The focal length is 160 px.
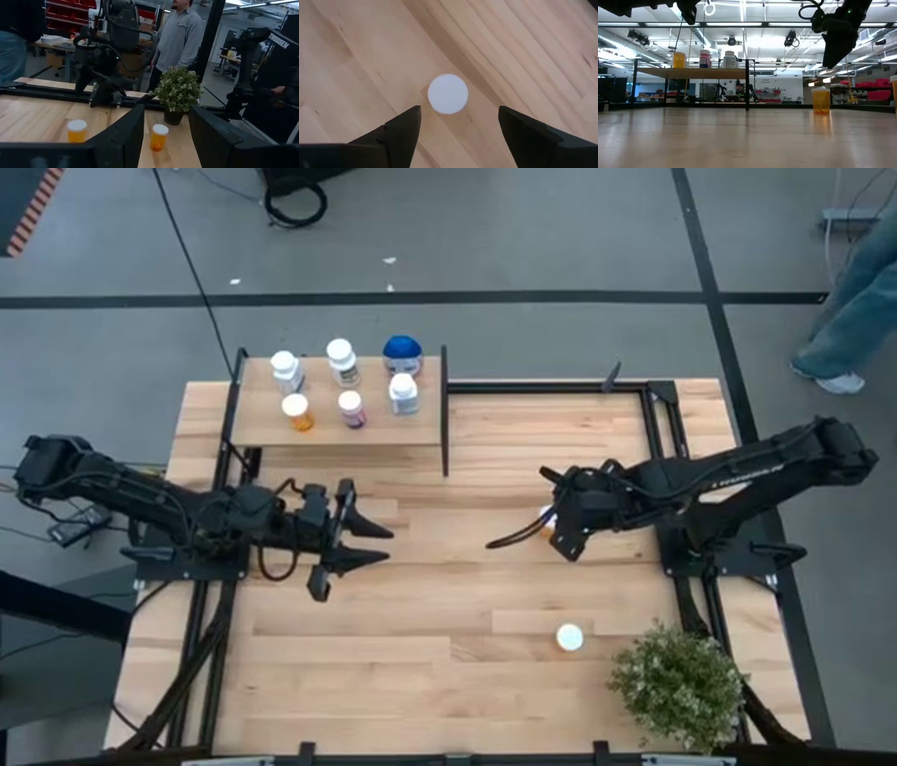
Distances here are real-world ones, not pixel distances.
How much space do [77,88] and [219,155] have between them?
1.416 ft

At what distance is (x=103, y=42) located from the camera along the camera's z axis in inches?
15.76

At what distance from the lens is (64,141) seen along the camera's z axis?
44.5cm

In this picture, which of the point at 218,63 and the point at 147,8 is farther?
the point at 218,63

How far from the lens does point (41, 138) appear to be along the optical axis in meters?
0.441

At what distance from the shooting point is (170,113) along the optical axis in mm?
616

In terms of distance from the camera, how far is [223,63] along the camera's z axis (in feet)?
16.572

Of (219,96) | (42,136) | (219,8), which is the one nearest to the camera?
(42,136)

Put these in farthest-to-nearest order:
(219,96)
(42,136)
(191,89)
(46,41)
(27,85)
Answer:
1. (219,96)
2. (46,41)
3. (27,85)
4. (191,89)
5. (42,136)

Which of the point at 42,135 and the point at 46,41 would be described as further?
the point at 46,41

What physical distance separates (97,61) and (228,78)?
5382 mm

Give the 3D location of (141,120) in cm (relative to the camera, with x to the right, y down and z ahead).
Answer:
(-0.4, 2.0, 8.9)

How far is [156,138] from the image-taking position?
463mm

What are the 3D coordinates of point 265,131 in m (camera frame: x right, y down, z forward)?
(1.995, 0.812, 2.717)

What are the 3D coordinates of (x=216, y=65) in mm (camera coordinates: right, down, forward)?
(2168, -576, 5174)

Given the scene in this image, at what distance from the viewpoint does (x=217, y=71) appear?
5.192 meters

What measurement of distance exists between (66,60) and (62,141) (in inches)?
93.18

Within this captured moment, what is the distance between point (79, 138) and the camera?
0.414 meters

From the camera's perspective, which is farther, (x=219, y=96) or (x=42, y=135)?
(x=219, y=96)

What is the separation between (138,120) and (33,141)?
0.472m

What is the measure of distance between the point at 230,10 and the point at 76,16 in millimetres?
4542

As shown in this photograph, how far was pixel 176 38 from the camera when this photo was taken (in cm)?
152.2

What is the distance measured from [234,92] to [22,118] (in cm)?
84.2
